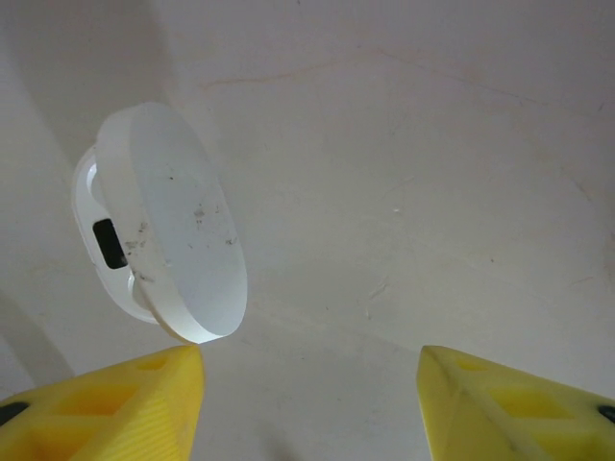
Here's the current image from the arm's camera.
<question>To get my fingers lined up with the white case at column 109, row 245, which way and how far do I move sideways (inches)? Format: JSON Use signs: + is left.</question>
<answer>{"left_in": 2.5}</answer>
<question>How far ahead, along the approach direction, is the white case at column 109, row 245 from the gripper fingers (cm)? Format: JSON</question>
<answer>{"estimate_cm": 3.2}</answer>
